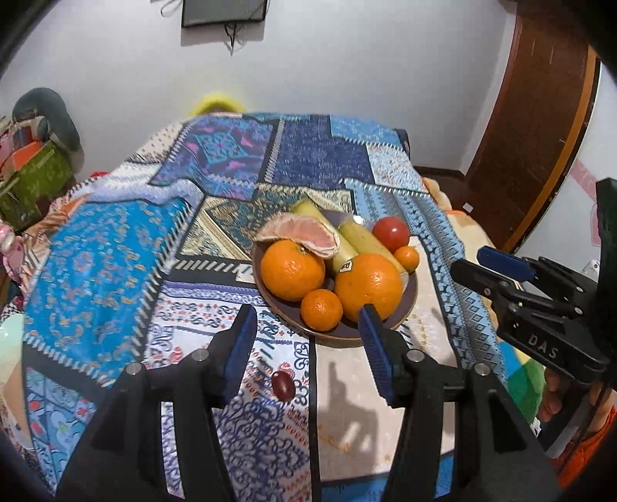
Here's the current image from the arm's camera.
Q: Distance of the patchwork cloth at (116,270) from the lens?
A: 203 millimeters
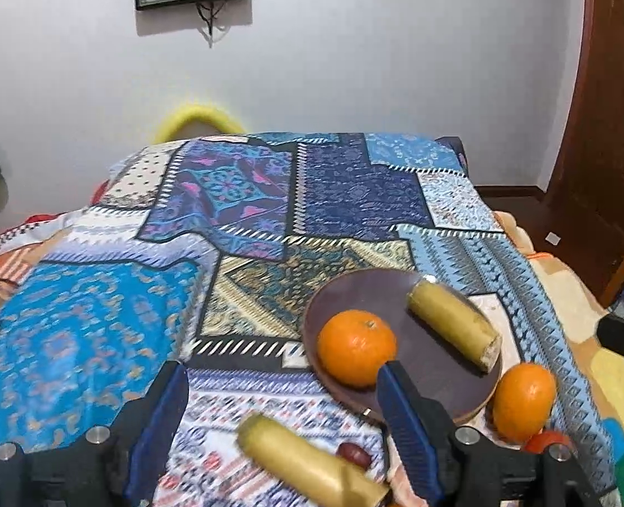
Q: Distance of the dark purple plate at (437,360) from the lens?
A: 292 millimeters
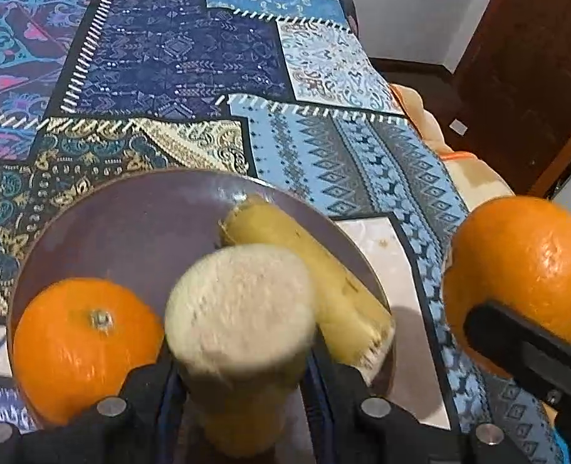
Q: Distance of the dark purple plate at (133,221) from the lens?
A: 204 millimeters
